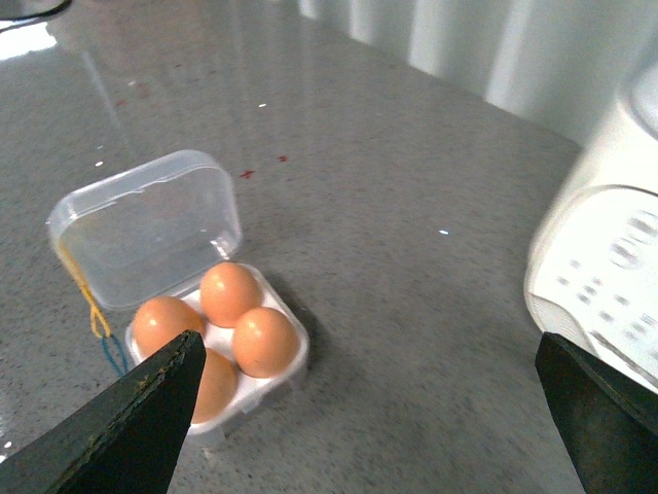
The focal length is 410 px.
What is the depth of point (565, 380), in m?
0.090
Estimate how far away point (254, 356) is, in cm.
24.7
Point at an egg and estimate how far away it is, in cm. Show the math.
Position in the image: (265, 342)
Opposite edges: (246, 313), (280, 372)
Size in pixels = sqrt((280 - 246)^2 + (372 - 313)^2) = 68 px
Real size ≈ 4.2 cm
Distance from the camera = focal length * real size / size in pixels = 410 * 4.2 / 68 = 25.3 cm
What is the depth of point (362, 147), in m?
0.477
